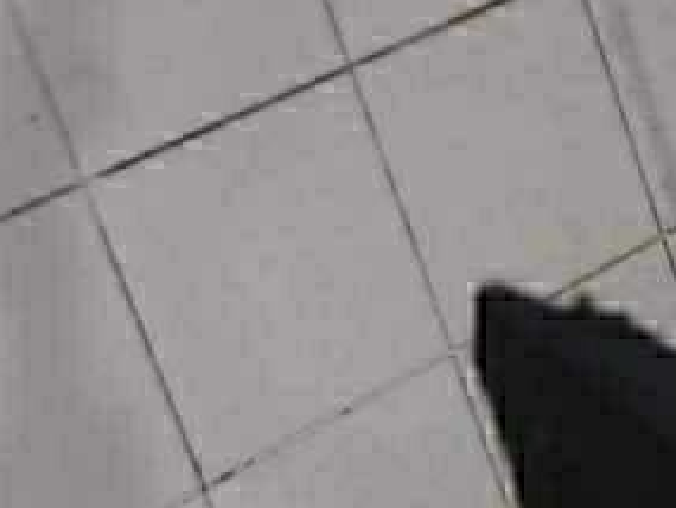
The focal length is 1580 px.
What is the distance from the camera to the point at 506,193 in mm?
1438

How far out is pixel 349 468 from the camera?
1.355m

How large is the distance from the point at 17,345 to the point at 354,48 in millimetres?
390

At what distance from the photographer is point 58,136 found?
3.985ft

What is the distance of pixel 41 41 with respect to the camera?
47.54 inches

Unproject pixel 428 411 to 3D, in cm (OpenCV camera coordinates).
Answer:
(7.9, 13.9, 139.7)

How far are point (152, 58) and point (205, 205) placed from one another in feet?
0.413

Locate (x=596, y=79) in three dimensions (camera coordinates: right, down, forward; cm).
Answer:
(23.9, -16.2, 149.0)

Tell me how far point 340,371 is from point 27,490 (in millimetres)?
294

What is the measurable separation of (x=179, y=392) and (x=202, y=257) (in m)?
0.111

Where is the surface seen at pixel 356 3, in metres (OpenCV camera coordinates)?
(0.016, -0.214, 1.356)

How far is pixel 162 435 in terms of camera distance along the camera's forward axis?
1.262 metres

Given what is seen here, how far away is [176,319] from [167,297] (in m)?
0.019

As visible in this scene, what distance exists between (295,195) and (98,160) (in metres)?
0.180

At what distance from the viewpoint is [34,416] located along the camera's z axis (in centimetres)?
120.5

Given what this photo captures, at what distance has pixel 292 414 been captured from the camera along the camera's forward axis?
132.5cm

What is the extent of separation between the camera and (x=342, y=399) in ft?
4.430

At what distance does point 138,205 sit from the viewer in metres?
1.251
